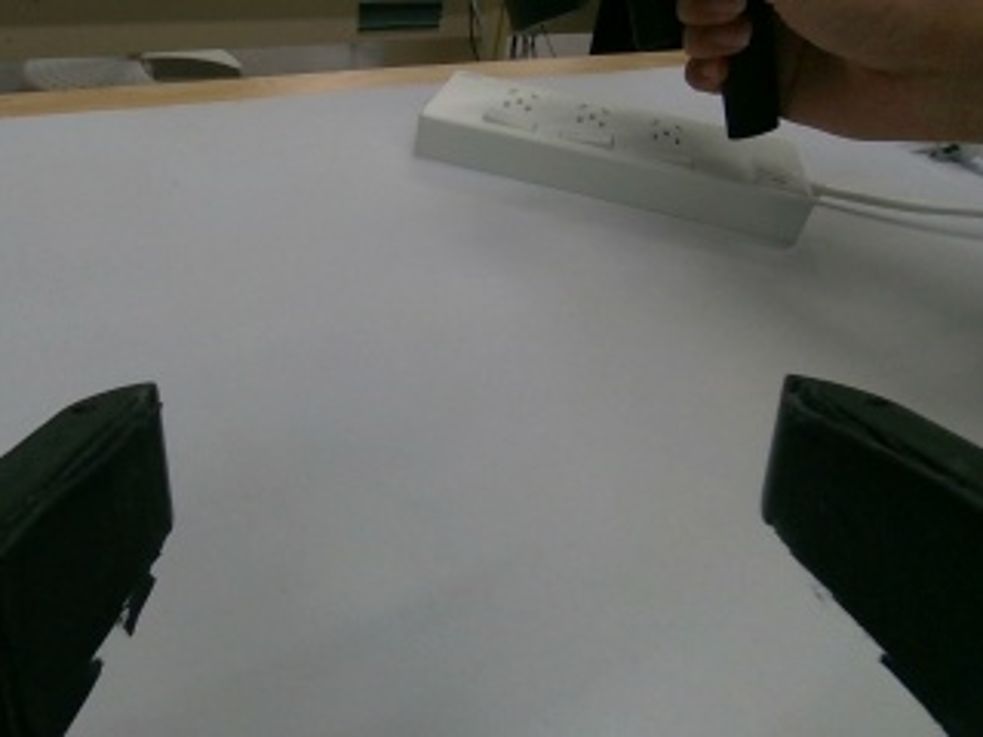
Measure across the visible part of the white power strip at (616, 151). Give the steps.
Real size ≈ 21.3 cm
Edges: (425, 104), (812, 200)
Size in pixels = √((812 - 425)² + (200 - 104)²) = 399 px
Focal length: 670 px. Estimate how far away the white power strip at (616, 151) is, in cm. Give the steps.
Distance = focal length × real size / size in pixels = 670 × 21.3 / 399 = 35.8 cm
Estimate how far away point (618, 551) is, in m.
0.196
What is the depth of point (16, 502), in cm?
6.2
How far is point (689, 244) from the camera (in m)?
0.341
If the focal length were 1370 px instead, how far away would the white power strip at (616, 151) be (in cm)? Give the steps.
Distance = focal length × real size / size in pixels = 1370 × 21.3 / 399 = 73.1 cm
